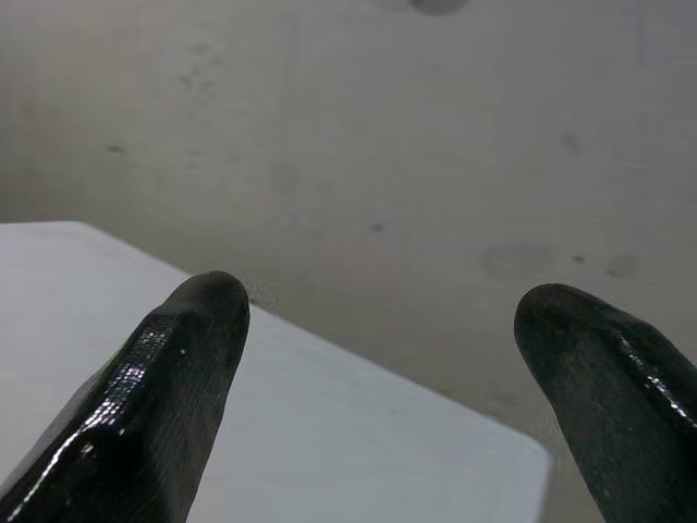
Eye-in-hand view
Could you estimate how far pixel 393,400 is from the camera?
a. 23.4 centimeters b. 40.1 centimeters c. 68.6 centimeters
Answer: b
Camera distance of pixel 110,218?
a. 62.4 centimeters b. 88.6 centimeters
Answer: b
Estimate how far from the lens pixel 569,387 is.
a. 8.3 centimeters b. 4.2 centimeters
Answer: a
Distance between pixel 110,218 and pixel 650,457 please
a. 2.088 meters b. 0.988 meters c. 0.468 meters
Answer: b
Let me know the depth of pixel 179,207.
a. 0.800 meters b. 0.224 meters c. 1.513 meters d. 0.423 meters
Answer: a
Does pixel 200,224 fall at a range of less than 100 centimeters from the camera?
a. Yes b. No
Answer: a
